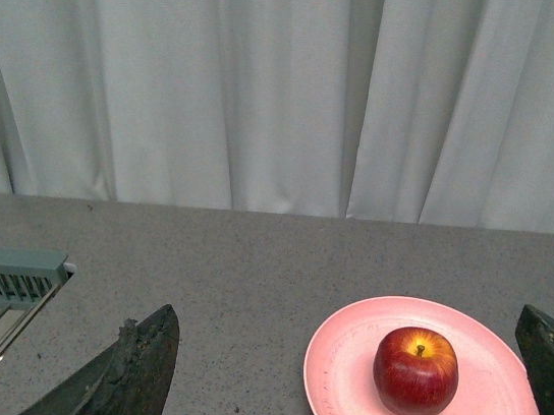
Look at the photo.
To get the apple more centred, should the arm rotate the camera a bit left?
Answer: no
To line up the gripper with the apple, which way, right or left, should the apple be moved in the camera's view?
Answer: left
